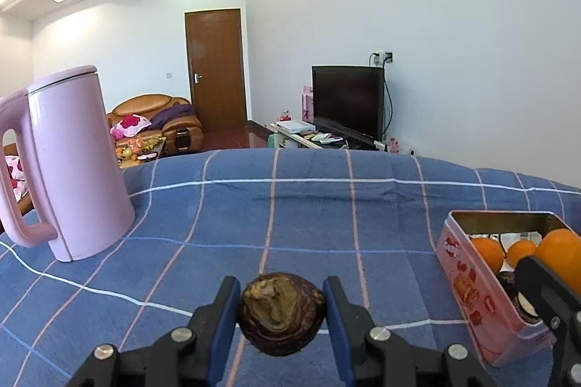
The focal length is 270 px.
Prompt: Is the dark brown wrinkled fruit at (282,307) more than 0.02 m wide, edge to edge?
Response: Yep

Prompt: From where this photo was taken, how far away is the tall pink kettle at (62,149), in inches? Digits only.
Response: 8.0

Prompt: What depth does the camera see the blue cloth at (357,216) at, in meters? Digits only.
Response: 0.285

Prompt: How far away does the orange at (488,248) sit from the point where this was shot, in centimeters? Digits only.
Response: 18.6

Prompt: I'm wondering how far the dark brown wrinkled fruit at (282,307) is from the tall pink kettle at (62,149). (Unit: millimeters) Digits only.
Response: 272

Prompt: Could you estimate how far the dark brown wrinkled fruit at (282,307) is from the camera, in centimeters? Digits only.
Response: 10.2

